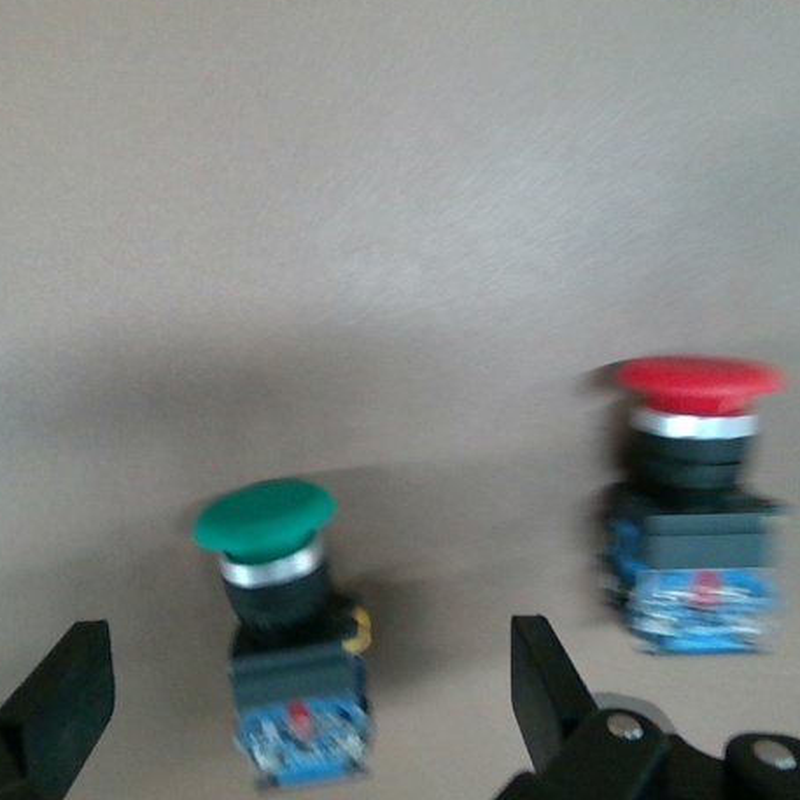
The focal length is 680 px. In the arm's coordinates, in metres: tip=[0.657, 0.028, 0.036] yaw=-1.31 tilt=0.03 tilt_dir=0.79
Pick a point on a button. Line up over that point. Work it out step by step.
Button: at (287, 641)
Going straight down, the gripper lands at: (315, 607)
Gap right in the picture ≈ -0.006 m
Gap up in the picture ≈ -0.009 m
Picture right, in the arm's axes = (cos(yaw), sin(yaw)) = (cos(-1.31), sin(-1.31)) = (0.258, -0.966)
Picture up, in the arm's axes = (-sin(yaw), cos(yaw)) = (0.966, 0.258)
Move = gap right × picture right + gap up × picture up = -0.006 × (0.258, -0.966) + (-0.009) × (0.966, 0.258) = (-0.010, 0.003) m
New position = tip + move = (0.657, 0.028) + (-0.010, 0.003) = (0.647, 0.031) m
Length of the move = √((-0.010)² + 0.003²) = 0.010 m
Lined up before the move (within 0.02 m)? 0.010 < 0.02, so yes
